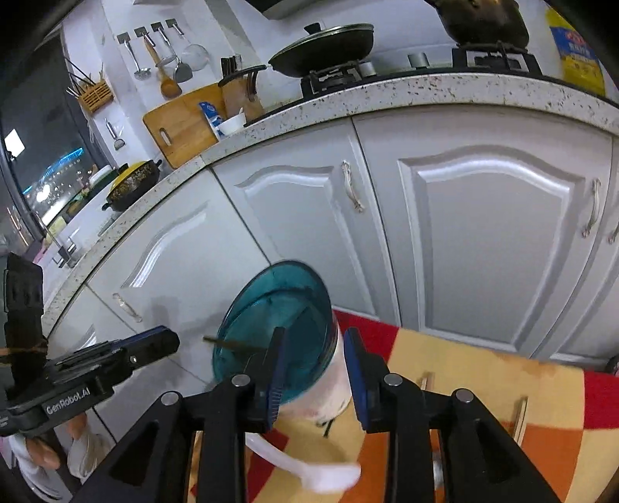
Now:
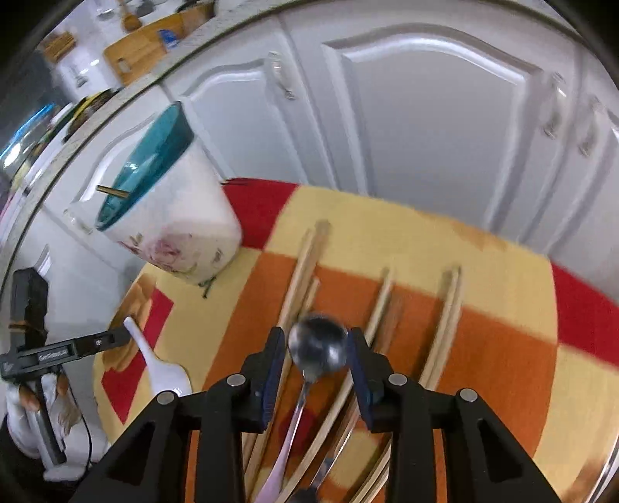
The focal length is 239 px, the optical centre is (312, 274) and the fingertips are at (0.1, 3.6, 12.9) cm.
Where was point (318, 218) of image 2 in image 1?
[423, 365]
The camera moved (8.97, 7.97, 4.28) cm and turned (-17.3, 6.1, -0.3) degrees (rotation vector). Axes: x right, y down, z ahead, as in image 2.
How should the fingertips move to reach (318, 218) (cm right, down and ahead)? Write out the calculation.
Match in image 1: (423, 365)
Lens distortion: too large to triangulate
Depth by eye ~ 21.5 cm
Right of the camera ~ 0.6 cm
Down from the camera ~ -5.2 cm
Offset = (right, down, depth) - fingertips = (0.6, -5.2, 21.5) - (0.1, 3.6, 12.9) = (0.5, -8.8, 8.6) cm
Is that point where the fingertips would close? no
